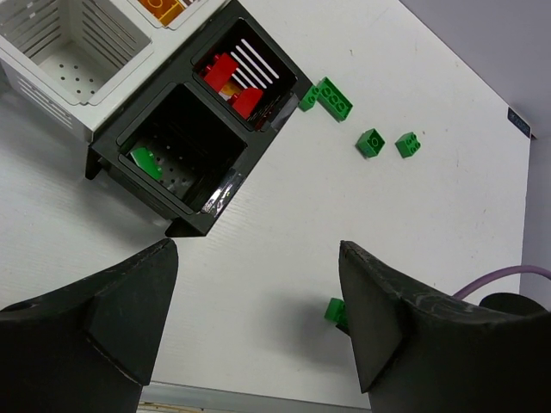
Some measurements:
I'm trying to figure out if point (409, 284) or point (249, 377) is closer to the camera. Which?
[A] point (249, 377) [B] point (409, 284)
[B] point (409, 284)
Okay, point (362, 220) versus point (199, 58): which one's closer to the camera?
[A] point (362, 220) [B] point (199, 58)
[B] point (199, 58)
How far does the camera sit from point (261, 79)?
[A] 0.495 m [B] 0.353 m [C] 0.695 m
[B] 0.353 m
